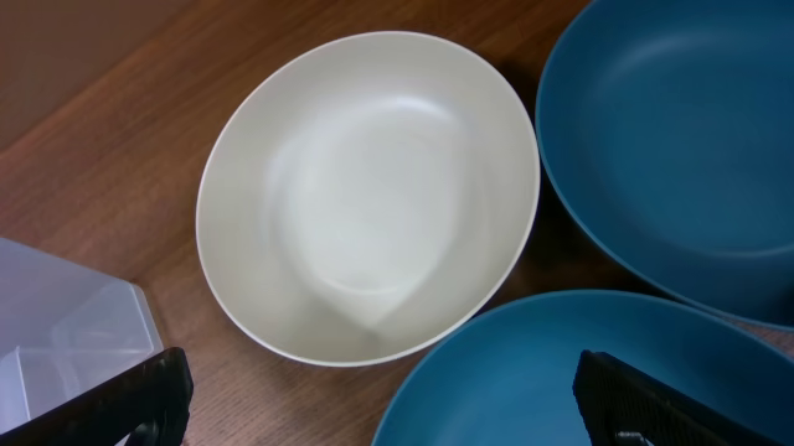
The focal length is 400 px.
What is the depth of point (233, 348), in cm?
26.5
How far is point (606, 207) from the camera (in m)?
0.224
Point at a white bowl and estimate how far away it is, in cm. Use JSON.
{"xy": [370, 181], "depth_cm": 27.7}
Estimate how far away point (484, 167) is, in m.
0.249
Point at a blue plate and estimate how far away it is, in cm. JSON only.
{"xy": [484, 394], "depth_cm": 20.6}
